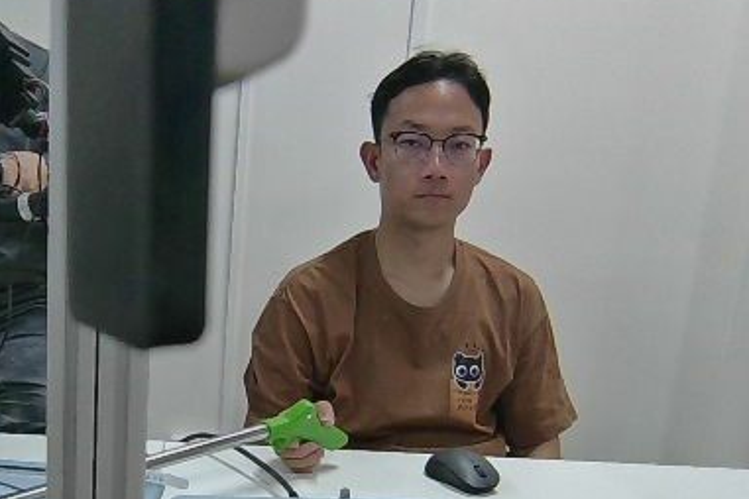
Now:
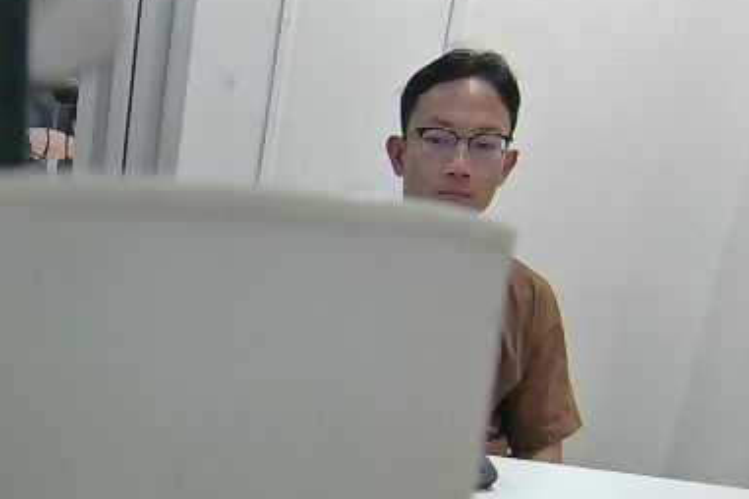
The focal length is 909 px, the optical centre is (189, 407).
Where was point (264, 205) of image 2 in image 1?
moved
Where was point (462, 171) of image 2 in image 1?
[439, 174]
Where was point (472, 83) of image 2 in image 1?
[442, 85]
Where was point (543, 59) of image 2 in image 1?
[507, 53]
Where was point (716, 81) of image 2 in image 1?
[681, 61]
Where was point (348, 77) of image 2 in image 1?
[316, 86]
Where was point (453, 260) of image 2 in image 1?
moved
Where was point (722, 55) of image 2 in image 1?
[684, 35]
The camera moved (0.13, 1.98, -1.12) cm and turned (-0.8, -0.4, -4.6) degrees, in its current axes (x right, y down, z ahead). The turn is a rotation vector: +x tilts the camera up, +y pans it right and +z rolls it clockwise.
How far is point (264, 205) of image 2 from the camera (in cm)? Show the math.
Match in image 1: it moved, so can't triangulate
Depth by eye ≈ 15.6 cm
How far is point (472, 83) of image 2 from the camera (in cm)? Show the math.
Match in image 1: (442, 85)
Lens distortion: small
With the camera's turn undone = (442, 85) rotated by (0.8, 0.4, 4.6) degrees = (476, 92)
Parallax in y = 92 − 83 = 9 px, too small to triangulate
Depth by eye ≈ 136.8 cm
